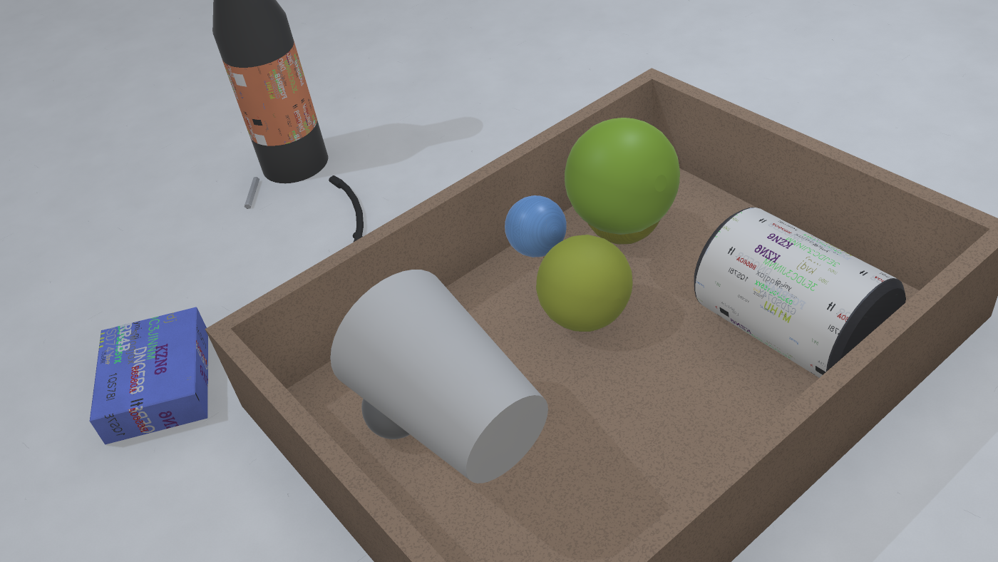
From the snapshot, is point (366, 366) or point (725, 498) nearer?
point (725, 498)

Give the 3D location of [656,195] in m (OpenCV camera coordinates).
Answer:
(0.101, -0.054, 0.595)

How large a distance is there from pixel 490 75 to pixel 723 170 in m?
0.290

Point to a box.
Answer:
(150,376)

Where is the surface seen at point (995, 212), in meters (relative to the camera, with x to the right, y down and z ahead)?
(0.363, -0.050, 0.680)

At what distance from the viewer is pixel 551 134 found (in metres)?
0.691

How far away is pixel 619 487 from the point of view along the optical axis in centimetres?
54.2

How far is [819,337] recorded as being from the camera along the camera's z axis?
0.539 meters

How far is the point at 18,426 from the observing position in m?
0.642

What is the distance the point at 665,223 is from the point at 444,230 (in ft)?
0.572

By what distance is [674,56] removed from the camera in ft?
2.943

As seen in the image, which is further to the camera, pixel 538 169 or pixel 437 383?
pixel 538 169

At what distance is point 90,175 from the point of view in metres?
0.868

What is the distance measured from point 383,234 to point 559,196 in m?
0.162

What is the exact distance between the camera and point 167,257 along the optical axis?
2.499 ft

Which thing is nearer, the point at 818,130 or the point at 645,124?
the point at 645,124

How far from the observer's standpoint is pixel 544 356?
2.051 ft

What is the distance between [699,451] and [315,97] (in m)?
0.555
